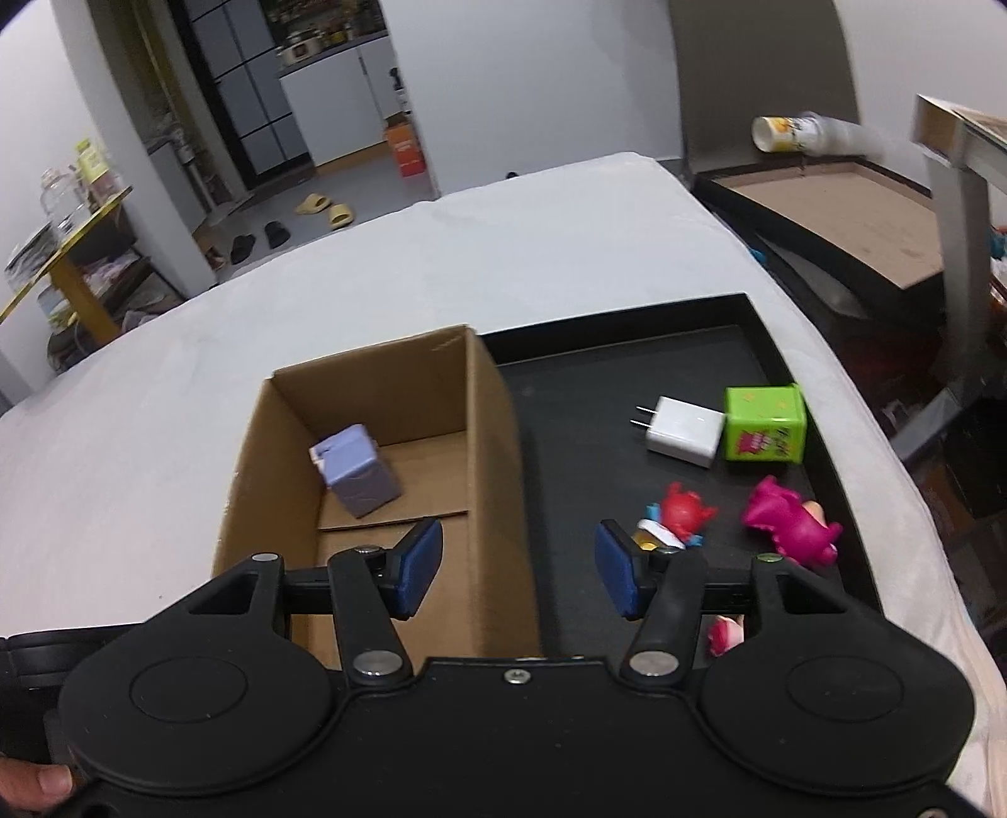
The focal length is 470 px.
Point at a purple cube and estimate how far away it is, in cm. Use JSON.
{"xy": [362, 472], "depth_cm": 29.0}
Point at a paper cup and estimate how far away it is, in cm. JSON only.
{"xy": [793, 133], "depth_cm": 56.3}
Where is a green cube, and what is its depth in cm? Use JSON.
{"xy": [765, 425], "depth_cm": 25.7}
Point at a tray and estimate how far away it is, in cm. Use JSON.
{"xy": [586, 378], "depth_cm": 36.3}
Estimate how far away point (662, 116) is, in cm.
136.9
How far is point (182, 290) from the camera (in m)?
1.520
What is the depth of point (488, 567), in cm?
19.2
